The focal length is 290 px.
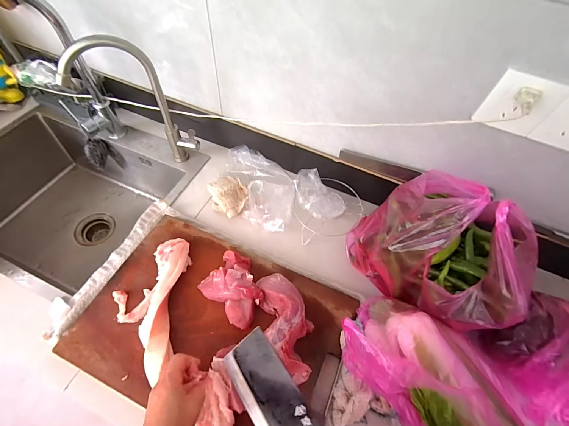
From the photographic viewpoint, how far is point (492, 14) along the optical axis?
377 mm

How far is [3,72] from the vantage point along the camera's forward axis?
0.765m

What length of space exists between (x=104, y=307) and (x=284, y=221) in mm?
373

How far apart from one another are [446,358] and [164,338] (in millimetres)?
422

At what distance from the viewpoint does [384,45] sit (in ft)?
1.479

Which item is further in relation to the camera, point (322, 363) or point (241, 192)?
point (241, 192)

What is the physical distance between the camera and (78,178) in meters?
0.939

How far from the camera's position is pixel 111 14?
62.9 cm

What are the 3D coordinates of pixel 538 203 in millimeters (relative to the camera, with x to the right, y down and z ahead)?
(483, -18, 547)

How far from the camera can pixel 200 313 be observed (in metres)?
0.515

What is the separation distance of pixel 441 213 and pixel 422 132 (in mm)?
205

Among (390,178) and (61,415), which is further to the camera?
(61,415)

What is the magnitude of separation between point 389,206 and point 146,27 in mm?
628

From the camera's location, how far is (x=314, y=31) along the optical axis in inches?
18.78

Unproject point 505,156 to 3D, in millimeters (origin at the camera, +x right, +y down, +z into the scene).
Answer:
(384, -98, 499)

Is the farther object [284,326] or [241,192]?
[241,192]

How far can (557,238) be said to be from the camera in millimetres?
564

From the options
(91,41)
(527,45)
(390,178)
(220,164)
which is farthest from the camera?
(220,164)

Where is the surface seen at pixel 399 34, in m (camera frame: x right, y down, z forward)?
(0.173, -0.269, 0.431)

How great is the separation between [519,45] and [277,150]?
49.4cm

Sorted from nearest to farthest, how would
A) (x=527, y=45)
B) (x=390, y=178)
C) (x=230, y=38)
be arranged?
(x=527, y=45) → (x=230, y=38) → (x=390, y=178)

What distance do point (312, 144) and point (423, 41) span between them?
11.08 inches

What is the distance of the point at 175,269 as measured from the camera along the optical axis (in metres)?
0.526
